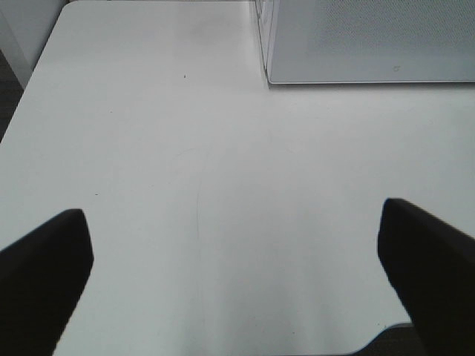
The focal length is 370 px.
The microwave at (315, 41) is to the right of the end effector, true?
Yes.
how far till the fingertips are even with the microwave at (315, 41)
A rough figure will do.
40 cm.
